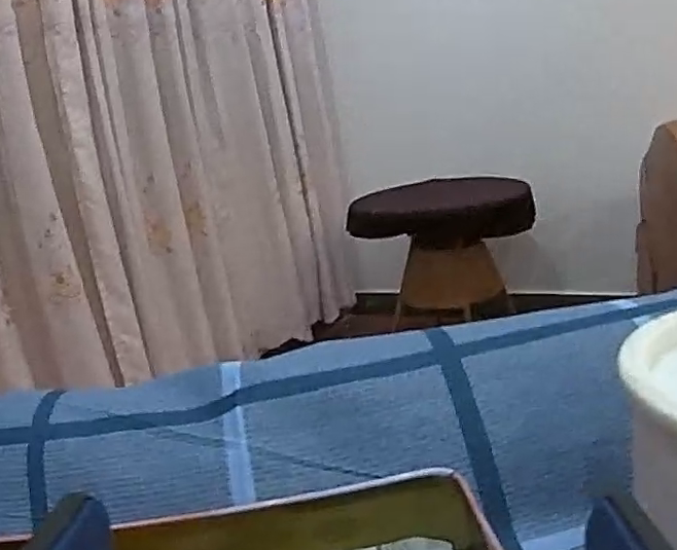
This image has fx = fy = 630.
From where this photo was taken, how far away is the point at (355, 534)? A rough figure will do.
About 0.23 m.
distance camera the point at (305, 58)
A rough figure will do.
About 2.30 m.
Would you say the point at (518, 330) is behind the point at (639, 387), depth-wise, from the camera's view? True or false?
True.
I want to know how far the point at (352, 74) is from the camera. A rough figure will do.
About 2.47 m.
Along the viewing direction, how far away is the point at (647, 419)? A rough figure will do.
About 0.16 m.
